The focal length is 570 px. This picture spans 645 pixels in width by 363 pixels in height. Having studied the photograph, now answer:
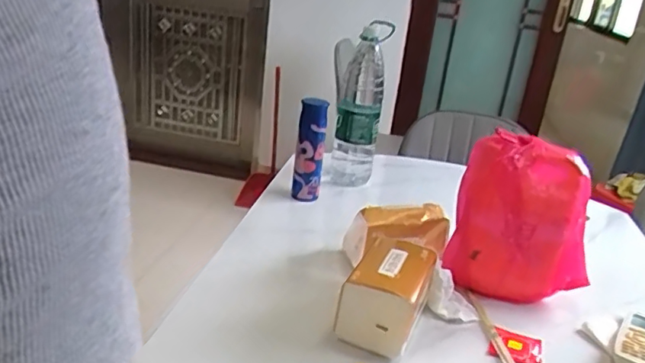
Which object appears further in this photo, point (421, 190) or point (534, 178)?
point (421, 190)

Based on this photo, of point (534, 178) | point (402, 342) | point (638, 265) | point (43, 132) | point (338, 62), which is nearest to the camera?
point (43, 132)

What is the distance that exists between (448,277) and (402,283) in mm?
150

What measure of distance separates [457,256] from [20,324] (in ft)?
2.560

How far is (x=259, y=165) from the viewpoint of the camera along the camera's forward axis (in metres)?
2.971

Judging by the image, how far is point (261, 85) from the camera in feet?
9.221

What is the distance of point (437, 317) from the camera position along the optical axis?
2.611 feet

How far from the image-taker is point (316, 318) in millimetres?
760

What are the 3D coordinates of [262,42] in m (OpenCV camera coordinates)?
(-0.288, -0.669, 2.732)

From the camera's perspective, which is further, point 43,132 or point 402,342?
point 402,342

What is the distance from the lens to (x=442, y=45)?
2.338m

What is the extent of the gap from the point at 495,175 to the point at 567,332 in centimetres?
25.0

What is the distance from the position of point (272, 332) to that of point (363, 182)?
22.55 inches

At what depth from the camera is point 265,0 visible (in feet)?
8.548

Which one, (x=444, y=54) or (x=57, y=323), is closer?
(x=57, y=323)

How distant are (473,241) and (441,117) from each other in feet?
2.038

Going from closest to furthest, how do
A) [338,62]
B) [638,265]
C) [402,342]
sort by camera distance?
[402,342] < [638,265] < [338,62]

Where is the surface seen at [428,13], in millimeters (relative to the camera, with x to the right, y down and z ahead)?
(429, -678, 2290)

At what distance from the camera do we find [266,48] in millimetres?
2718

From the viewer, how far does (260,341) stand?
0.690 m

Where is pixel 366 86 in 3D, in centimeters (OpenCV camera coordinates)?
(8.4, -18.1, 108.2)

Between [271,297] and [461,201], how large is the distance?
1.040ft

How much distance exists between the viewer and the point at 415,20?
2.292m
